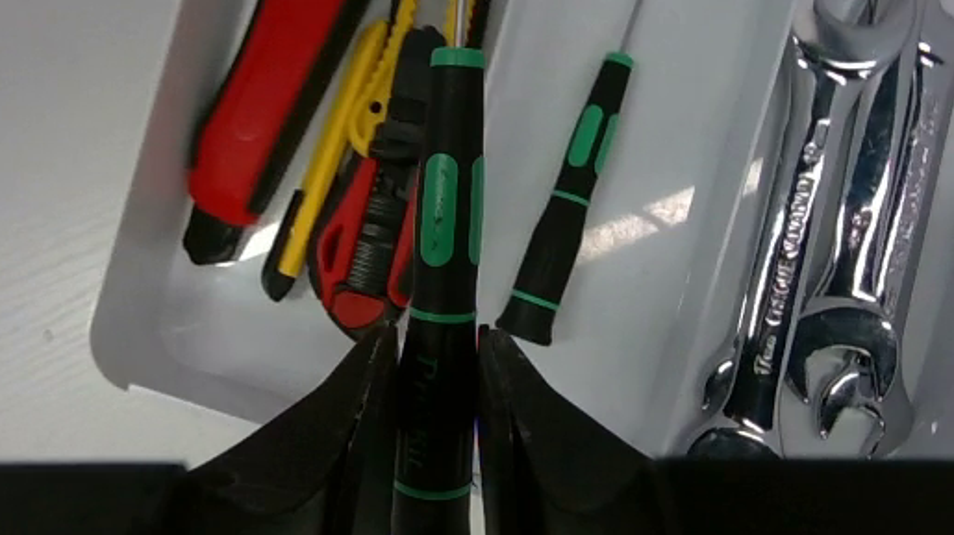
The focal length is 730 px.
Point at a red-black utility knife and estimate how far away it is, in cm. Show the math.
Pixel: (288, 24)
Edges: (249, 28), (340, 60)
Size in pixels = √((340 − 249)² + (60 − 28)²) = 96 px
True size ≈ 3.1 cm
Distance from the camera = focal length × true size / size in pixels = 730 × 3.1 / 96 = 23.6 cm
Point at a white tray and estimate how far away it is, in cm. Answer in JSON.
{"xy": [156, 330], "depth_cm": 26.3}
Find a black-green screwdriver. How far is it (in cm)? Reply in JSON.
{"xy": [443, 210], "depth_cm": 13.1}
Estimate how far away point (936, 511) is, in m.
0.03
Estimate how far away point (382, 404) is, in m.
0.11
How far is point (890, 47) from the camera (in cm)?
22.8
